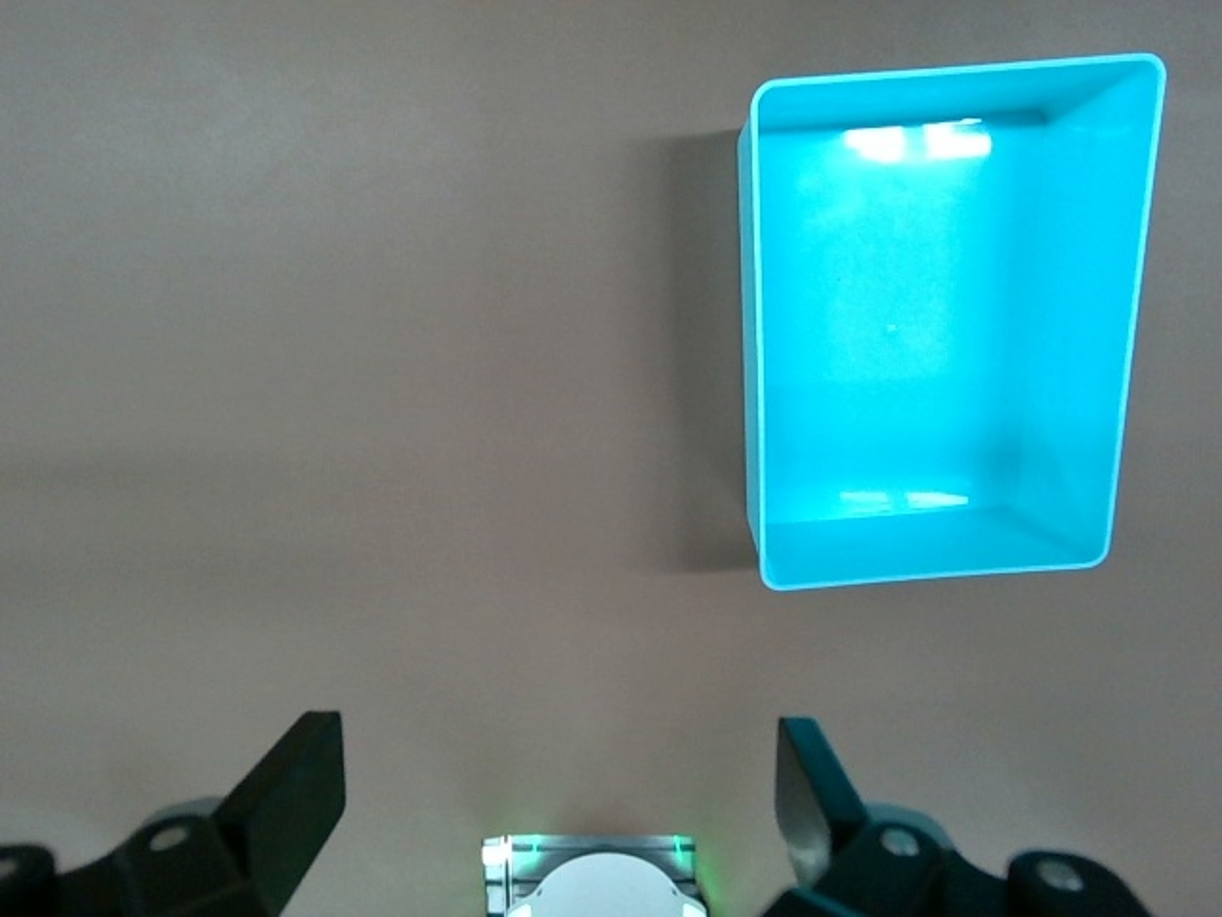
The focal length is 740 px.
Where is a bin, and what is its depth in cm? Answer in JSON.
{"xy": [1125, 308], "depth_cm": 46.5}
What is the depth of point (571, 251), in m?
0.543
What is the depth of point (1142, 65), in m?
0.435
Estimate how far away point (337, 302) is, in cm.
54.9
